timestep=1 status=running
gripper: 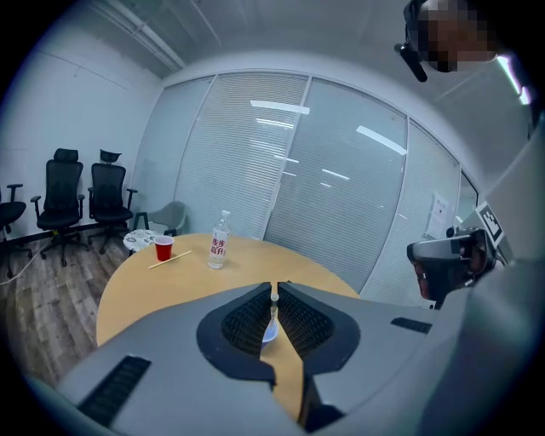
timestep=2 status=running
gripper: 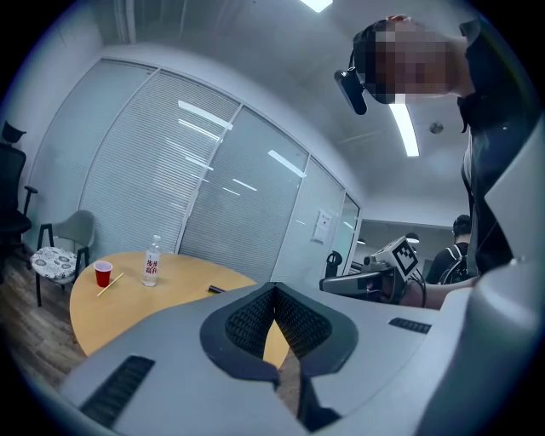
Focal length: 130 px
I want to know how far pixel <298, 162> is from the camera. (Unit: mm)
About 1612 millimetres.

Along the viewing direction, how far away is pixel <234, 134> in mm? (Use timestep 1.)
About 1052 millimetres.

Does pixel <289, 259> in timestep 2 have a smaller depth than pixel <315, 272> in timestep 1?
No.

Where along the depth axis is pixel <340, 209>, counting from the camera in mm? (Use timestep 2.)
About 2216 millimetres.

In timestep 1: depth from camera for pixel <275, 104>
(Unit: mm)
About 959 millimetres.

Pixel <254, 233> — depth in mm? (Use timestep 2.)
About 1374 millimetres.

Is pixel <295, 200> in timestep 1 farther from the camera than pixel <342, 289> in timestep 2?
Yes.

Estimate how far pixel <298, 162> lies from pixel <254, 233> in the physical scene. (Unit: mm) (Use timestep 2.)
About 1093 millimetres.

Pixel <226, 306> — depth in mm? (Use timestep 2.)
About 69 millimetres.

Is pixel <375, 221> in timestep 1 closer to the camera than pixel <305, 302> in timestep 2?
No.

